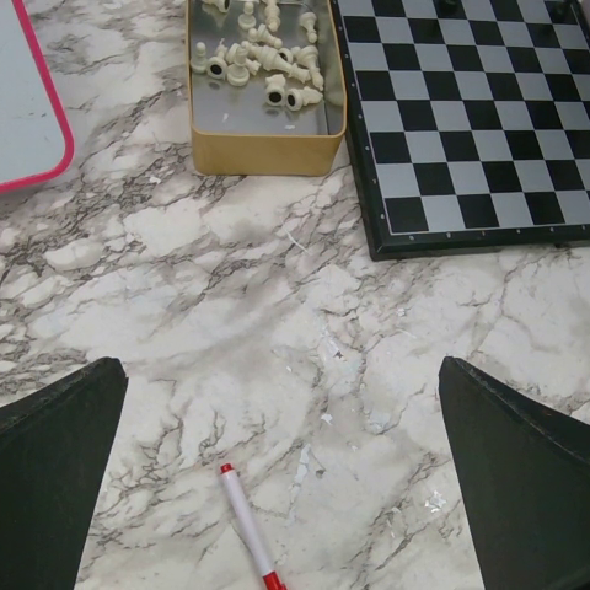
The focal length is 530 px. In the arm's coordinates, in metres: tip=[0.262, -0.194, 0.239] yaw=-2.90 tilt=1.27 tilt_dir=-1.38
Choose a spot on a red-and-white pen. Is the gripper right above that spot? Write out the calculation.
Red-and-white pen: pixel (234, 488)
Going straight down, the gripper lands at: (232, 459)
Error right in the picture ≈ 0.002 m
Error up in the picture ≈ -0.019 m
Picture right, in the arm's axes = (cos(yaw), sin(yaw)) = (cos(-2.90), sin(-2.90)) = (-0.971, -0.239)
Picture up, in the arm's axes = (-sin(yaw), cos(yaw)) = (0.239, -0.971)
Move = error right * picture right + error up * picture up = 0.002 * (-0.971, -0.239) + (-0.019) * (0.239, -0.971) = (-0.006, 0.018) m
Target = tip + move = (0.262, -0.194) + (-0.006, 0.018) = (0.256, -0.176) m
Length of the move = sqrt((-0.006)^2 + 0.018^2) = 0.019 m
Lined up (within 0.02 m)? 0.019 < 0.02, so yes
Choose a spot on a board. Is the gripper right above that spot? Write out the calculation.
Board: pixel (498, 162)
Going straight down, the gripper lands at: (232, 459)
Error right in the picture ≈ 0.212 m
Error up in the picture ≈ 0.247 m
Picture right, in the arm's axes = (cos(yaw), sin(yaw)) = (cos(-2.90), sin(-2.90)) = (-0.971, -0.239)
Picture up, in the arm's axes = (-sin(yaw), cos(yaw)) = (0.239, -0.971)
Move = error right * picture right + error up * picture up = 0.212 * (-0.971, -0.239) + 0.247 * (0.239, -0.971) = (-0.147, -0.291) m
Target = tip + move = (0.262, -0.194) + (-0.147, -0.291) = (0.115, -0.485) m
Length of the move = sqrt((-0.147)^2 + (-0.291)^2) = 0.326 m
Lined up (within 0.02 m)? 0.326 >= 0.02, so no
